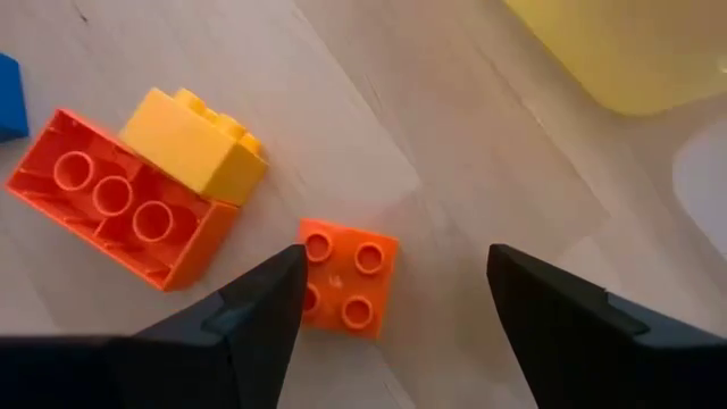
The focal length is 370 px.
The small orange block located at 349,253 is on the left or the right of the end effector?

left

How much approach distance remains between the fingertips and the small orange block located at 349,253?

12 mm

